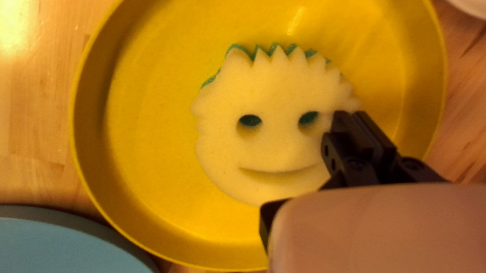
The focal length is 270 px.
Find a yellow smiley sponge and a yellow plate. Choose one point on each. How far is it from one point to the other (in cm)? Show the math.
Yellow smiley sponge: at (265, 104), depth ~ 14.8 cm
Yellow plate: at (161, 41), depth ~ 16.2 cm
Difference in the image plane ~ 7.4 cm
Depth difference = 16.2 - 14.8 = 1.4 cm
Total distance = sqrt(difference in the image plane**2 + depth difference**2) = sqrt(7.4**2 + 1.4**2) = 7.5 cm
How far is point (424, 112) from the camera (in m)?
0.197
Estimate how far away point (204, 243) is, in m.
0.245
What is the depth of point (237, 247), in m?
0.253
